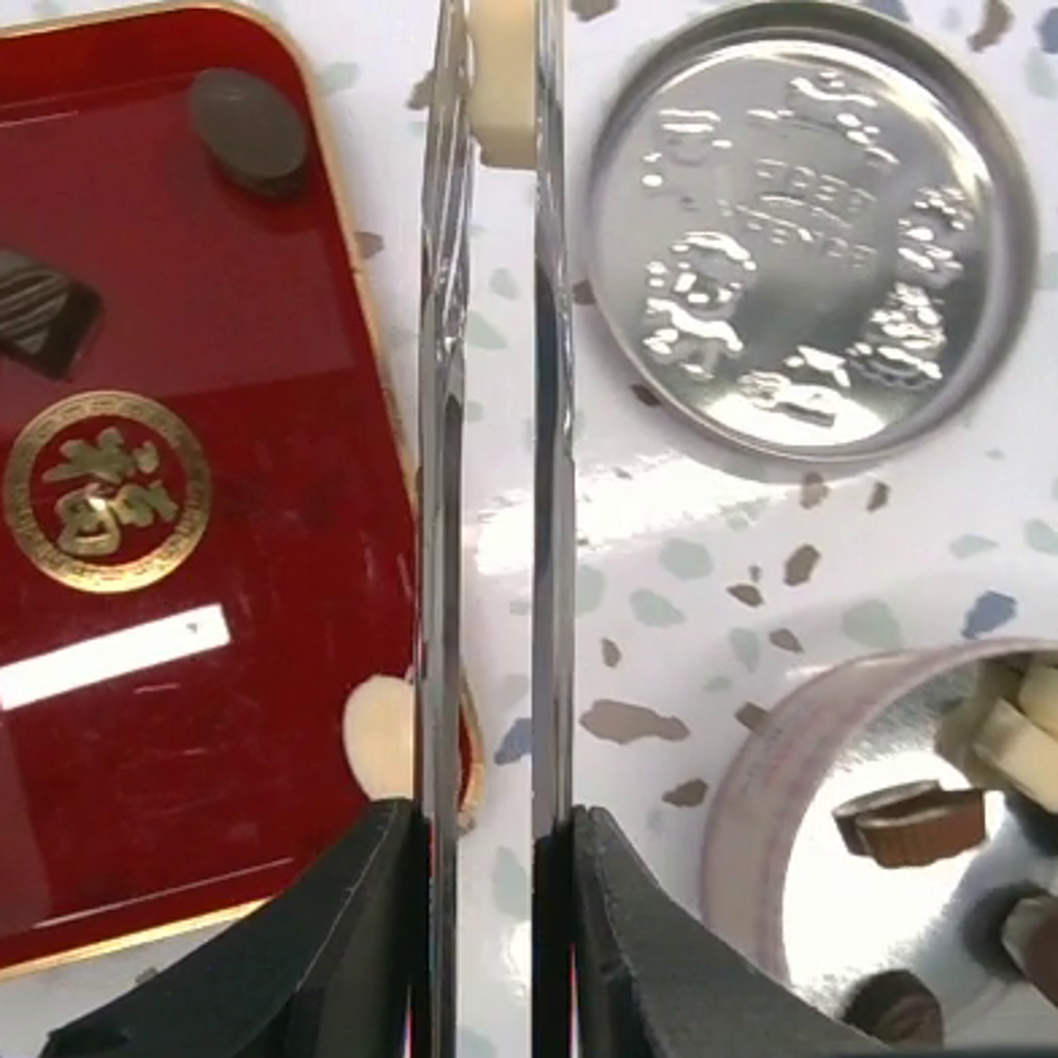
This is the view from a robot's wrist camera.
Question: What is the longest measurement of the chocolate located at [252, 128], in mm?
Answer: ~39 mm

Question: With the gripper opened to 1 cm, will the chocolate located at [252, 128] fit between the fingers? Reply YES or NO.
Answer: NO

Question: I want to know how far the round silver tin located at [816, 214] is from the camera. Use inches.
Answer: ~12 in

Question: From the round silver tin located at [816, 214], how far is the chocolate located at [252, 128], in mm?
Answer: ~165 mm

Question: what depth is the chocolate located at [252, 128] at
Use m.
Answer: ~0.28 m

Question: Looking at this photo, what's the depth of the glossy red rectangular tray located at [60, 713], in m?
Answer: ~0.28 m

